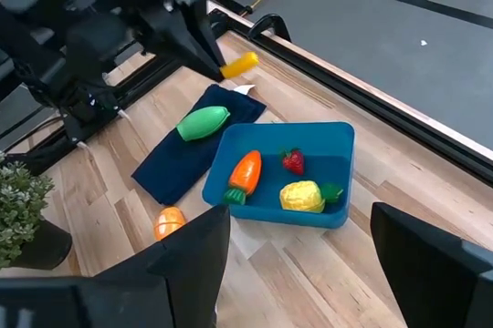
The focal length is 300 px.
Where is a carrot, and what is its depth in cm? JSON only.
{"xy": [245, 177], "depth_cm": 41.7}
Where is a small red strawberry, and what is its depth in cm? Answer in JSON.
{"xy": [293, 160], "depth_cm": 41.4}
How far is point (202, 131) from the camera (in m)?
0.501
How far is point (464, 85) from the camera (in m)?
1.435
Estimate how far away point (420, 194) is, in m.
0.366
